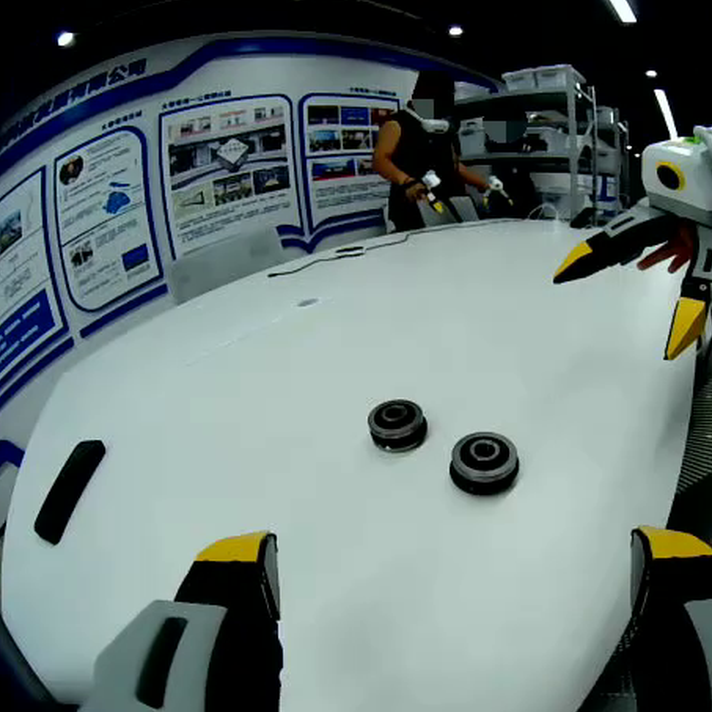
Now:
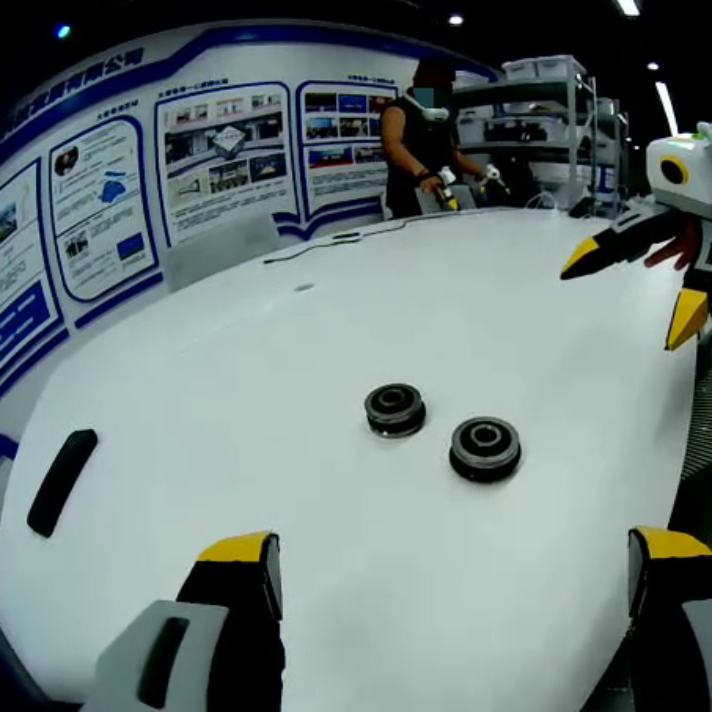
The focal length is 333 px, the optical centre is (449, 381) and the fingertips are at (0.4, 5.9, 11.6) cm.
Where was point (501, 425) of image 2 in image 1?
[500, 440]
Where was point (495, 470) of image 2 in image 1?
[494, 484]
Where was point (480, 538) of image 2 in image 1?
[479, 549]
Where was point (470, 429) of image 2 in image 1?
[470, 444]
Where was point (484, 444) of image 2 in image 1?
[483, 458]
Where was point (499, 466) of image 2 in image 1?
[497, 479]
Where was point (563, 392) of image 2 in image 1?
[562, 405]
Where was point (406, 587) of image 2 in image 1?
[407, 595]
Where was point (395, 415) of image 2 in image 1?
[397, 431]
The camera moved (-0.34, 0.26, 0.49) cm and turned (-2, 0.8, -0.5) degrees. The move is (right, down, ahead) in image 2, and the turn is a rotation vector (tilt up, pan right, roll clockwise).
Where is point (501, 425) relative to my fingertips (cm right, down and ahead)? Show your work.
Match in image 1: (500, 440)
Lens distortion: small
Without the rotation = (500, 440) rotated by (2, -0.8, 0.5) degrees = (495, 428)
Disparity in x = 495 − 501 = -6 px, too small to triangulate
Estimated depth ≈ 21.2 cm
Right of the camera = (x − centre x) × depth ÷ focal length = (501 − 449) × 21.2 ÷ 333 = 3.3 cm
Down from the camera = (y − centre y) × depth ÷ focal length = (425 − 381) × 21.2 ÷ 333 = 2.8 cm
Offset = (right, down, depth) − fingertips = (3.3, 2.8, 21.2) − (0.4, 5.9, 11.6) = (2.9, -3.1, 9.6) cm
Is that point where the fingertips would close? no
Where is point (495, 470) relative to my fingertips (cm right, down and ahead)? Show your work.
Match in image 1: (494, 484)
Lens distortion: small
Without the rotation = (494, 484) rotated by (2, -0.8, 0.5) degrees = (488, 472)
Disparity in x = 488 − 495 = -7 px, too small to triangulate
Estimated depth ≈ 19.1 cm
Right of the camera ≈ 2.7 cm
Down from the camera ≈ 5.3 cm
Offset = (right, down, depth) − fingertips = (2.7, 5.3, 19.1) − (0.4, 5.9, 11.6) = (2.3, -0.6, 7.5) cm
Is that point where the fingertips would close? no
